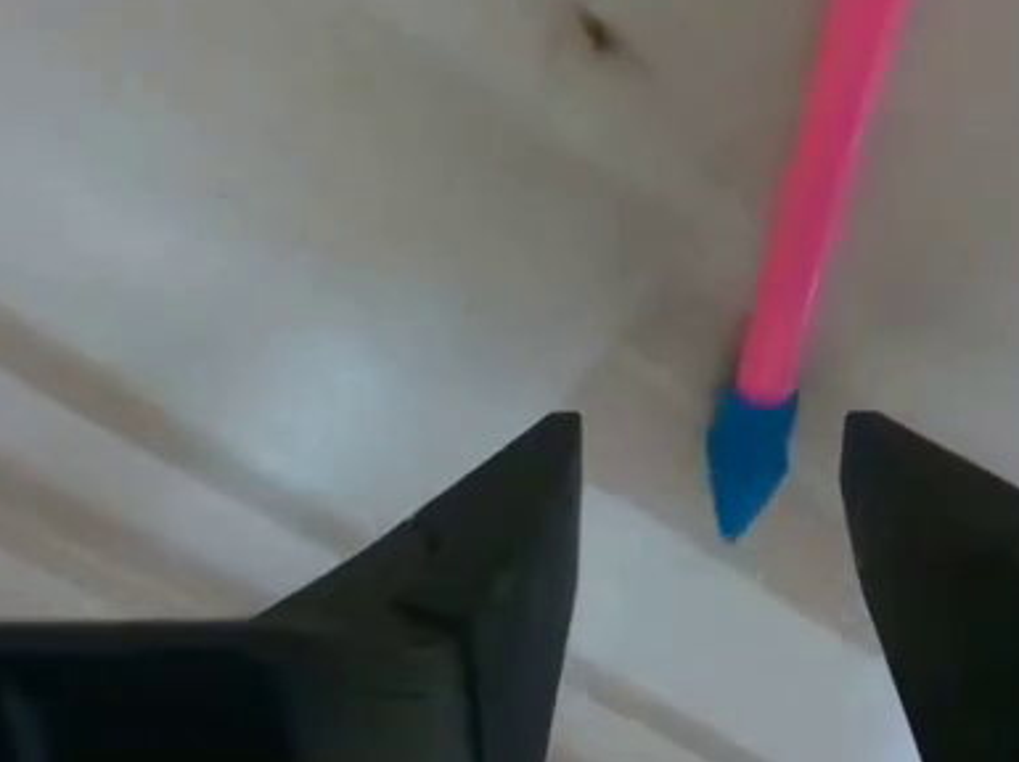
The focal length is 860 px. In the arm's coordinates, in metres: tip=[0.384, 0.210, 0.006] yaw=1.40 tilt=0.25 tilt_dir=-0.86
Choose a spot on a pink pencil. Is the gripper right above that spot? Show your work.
Pink pencil: at (750, 429)
Where the gripper would land: (720, 383)
Offset right in the picture ≈ 0.004 m
Offset up in the picture ≈ -0.007 m
Picture right, in the arm's axes = (cos(yaw), sin(yaw)) = (cos(1.40), sin(1.40)) = (0.170, 0.985)
Picture up, in the arm's axes = (-sin(yaw), cos(yaw)) = (-0.985, 0.170)
Move = offset right × picture right + offset up × picture up = 0.004 × (0.170, 0.985) + (-0.007) × (-0.985, 0.170) = (0.008, 0.003) m
Goal = tip + move = (0.384, 0.210) + (0.008, 0.003) = (0.392, 0.213) m
Distance to move = √(0.008² + 0.003²) = 0.009 m
Lined up (within 0.02 m)? 0.009 < 0.02, so yes
